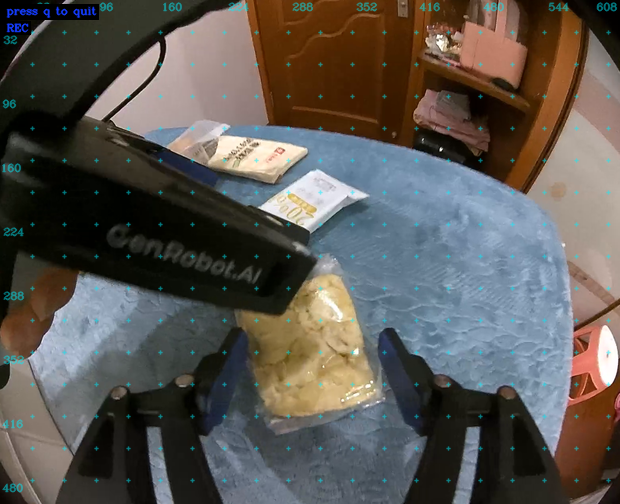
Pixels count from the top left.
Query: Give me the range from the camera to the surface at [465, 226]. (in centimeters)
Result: 17.1
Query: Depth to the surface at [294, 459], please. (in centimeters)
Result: 9.9
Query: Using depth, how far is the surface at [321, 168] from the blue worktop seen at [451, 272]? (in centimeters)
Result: 14.4
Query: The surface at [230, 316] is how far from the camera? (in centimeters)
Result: 15.0
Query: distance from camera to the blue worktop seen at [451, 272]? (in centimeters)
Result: 15.1
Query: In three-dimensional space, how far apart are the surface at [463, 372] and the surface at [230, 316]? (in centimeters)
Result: 15.4
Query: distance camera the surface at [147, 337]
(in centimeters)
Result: 14.4
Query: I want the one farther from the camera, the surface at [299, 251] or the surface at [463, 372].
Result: surface at [463, 372]
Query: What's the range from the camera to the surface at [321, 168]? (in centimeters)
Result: 21.8
